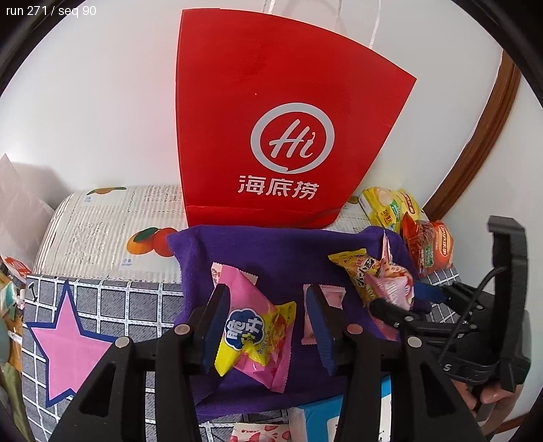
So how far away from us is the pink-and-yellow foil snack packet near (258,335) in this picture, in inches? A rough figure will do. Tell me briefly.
About 6 inches from the camera.
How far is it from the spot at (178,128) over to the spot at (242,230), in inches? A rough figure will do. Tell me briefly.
roughly 6 inches
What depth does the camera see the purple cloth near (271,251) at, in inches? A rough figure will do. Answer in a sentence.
The camera is 11 inches from the purple cloth near (271,251).
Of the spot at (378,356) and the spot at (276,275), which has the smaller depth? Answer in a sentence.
The spot at (378,356) is closer to the camera.
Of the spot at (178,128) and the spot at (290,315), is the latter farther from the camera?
Yep.
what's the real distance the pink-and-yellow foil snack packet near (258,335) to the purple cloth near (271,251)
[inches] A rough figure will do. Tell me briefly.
Roughly 5 inches in a straight line.
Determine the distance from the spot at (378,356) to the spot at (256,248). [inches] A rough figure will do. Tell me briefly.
Roughly 8 inches in a straight line.
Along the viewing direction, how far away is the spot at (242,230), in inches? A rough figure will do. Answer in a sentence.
That's 10 inches.
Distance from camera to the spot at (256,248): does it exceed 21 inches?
Nope.
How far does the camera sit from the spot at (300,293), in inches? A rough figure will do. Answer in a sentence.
It's 10 inches away.
